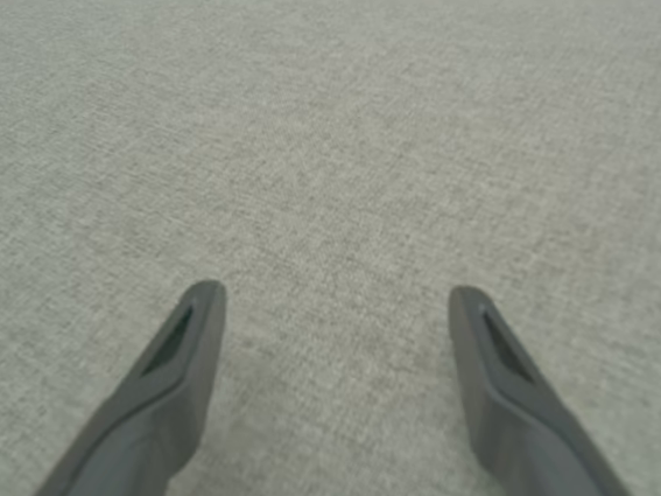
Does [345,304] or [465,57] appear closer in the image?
[345,304]

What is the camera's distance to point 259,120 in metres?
0.18

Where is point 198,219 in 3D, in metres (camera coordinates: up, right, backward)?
(0.007, -0.034, -0.148)

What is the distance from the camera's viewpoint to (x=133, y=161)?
0.17 metres

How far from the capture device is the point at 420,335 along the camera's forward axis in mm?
115

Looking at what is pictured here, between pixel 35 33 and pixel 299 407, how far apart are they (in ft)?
0.77

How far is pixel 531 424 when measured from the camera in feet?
0.25

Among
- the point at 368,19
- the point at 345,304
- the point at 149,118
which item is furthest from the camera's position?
the point at 368,19

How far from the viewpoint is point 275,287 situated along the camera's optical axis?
12.9 cm

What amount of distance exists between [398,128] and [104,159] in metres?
0.09

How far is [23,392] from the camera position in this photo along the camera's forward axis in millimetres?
116

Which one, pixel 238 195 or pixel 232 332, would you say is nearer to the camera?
pixel 232 332

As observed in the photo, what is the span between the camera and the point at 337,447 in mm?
100

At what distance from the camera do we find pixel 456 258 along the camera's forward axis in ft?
0.42

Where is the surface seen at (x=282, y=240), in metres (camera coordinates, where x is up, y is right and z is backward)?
(0.002, -0.011, -0.139)

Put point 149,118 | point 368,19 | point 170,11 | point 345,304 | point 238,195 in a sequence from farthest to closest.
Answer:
1. point 170,11
2. point 368,19
3. point 149,118
4. point 238,195
5. point 345,304

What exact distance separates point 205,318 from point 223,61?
0.478ft

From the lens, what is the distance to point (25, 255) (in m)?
0.15

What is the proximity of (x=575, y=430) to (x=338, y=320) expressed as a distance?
0.182 ft

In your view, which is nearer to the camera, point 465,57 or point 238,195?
point 238,195

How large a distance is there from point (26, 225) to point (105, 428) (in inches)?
3.98

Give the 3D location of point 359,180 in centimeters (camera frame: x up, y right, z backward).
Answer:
(1.8, 0.8, -15.3)

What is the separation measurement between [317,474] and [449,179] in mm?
84
